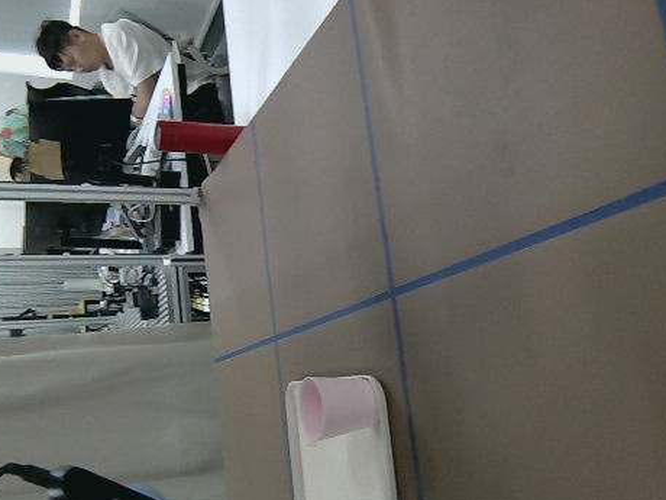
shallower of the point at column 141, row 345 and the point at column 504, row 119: the point at column 504, row 119
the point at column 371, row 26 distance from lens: 32.3 inches
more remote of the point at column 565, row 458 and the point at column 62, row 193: the point at column 62, row 193
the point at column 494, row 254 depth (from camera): 24.4 inches
